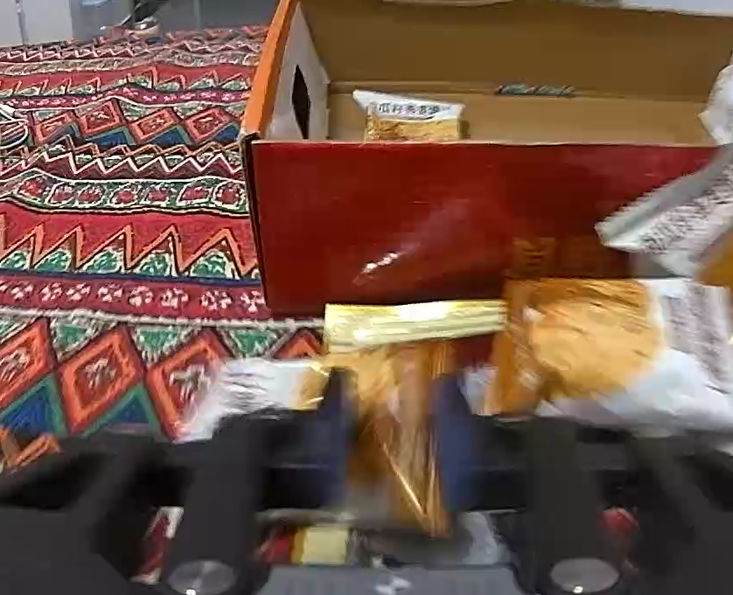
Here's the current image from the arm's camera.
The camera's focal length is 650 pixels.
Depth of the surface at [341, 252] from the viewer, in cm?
22.4 centimetres or so.
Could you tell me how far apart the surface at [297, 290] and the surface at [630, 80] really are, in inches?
roughly 12.2 inches
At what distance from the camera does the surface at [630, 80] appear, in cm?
The camera is 41.0 centimetres from the surface at [630, 80].
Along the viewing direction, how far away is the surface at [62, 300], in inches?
That's 9.6 inches.
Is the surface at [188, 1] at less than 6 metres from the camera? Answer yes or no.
yes
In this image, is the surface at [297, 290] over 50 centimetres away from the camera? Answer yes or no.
no
